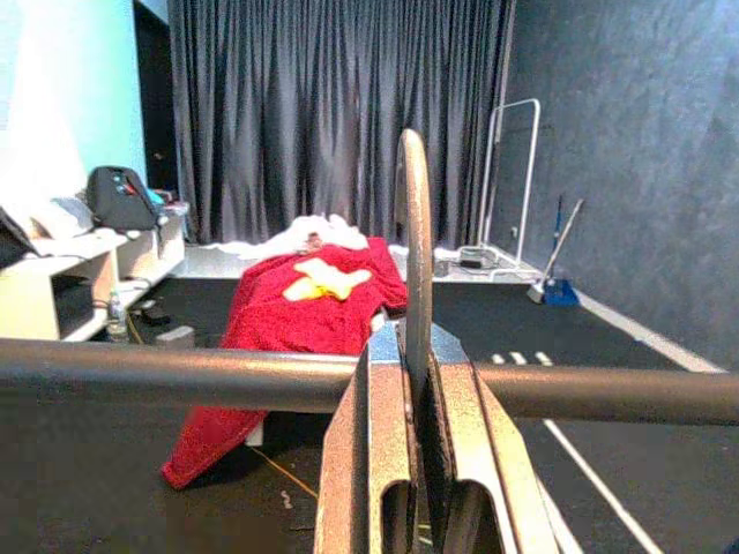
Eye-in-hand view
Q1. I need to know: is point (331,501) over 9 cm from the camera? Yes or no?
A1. no

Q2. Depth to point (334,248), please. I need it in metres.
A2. Approximately 1.610 m.

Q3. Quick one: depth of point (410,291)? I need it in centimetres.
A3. It's 9.4 cm away.

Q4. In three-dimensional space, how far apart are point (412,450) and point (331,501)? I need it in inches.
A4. It's about 0.5 in.

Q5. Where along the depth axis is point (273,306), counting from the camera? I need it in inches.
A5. 50.4 in, roughly.

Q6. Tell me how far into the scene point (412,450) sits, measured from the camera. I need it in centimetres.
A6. Roughly 6.7 cm from the viewpoint.

